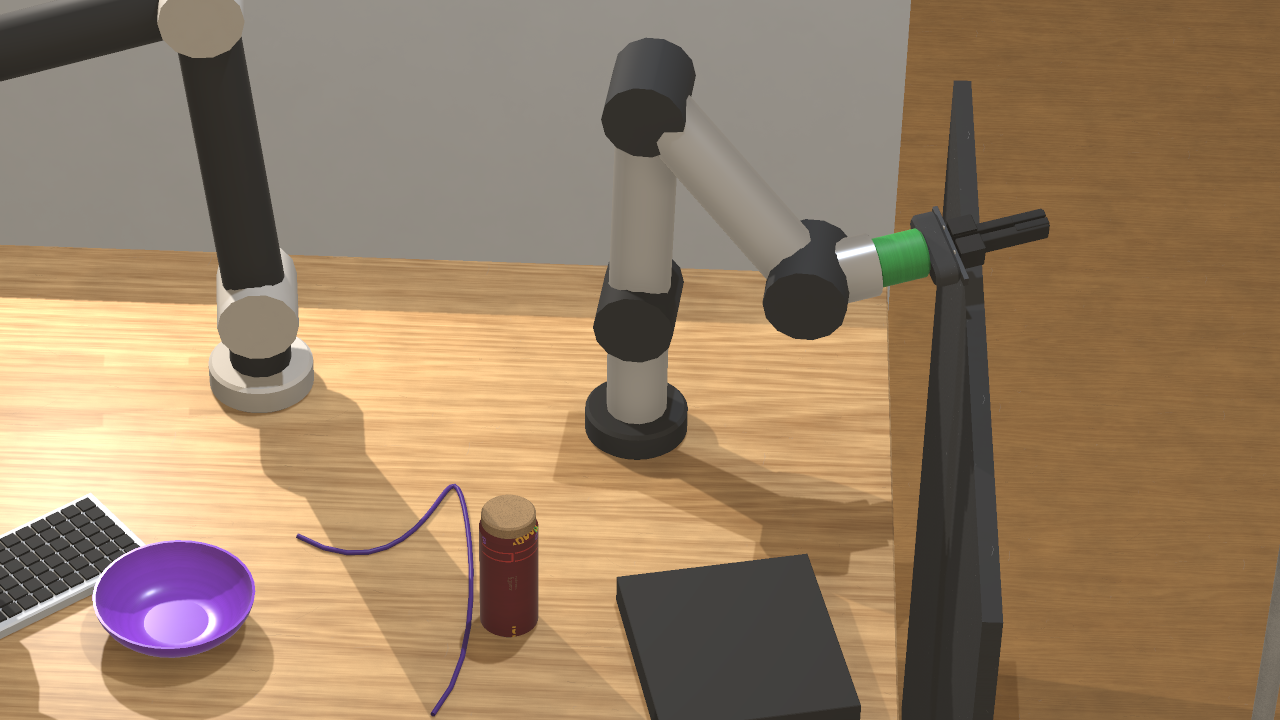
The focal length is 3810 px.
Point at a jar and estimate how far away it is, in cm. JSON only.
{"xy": [508, 566], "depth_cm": 393.1}
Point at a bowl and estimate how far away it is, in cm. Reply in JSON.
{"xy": [174, 598], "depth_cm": 403.3}
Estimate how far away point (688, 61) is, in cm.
400.2
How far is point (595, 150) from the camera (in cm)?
451.8
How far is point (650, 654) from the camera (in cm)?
393.4
